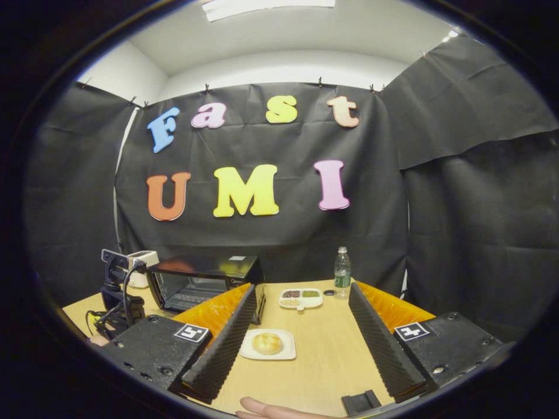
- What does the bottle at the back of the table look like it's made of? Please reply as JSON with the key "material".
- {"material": "plastic"}
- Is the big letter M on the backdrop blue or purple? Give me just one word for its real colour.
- Yellow
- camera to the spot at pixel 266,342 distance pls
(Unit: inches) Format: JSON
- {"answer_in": 12.6}
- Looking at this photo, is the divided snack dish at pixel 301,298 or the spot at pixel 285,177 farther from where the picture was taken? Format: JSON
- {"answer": "spot at pixel 285,177"}
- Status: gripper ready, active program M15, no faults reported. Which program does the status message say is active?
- Program M15
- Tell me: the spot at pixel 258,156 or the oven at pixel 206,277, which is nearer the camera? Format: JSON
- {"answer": "oven at pixel 206,277"}
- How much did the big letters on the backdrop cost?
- Can't tell from the photo.
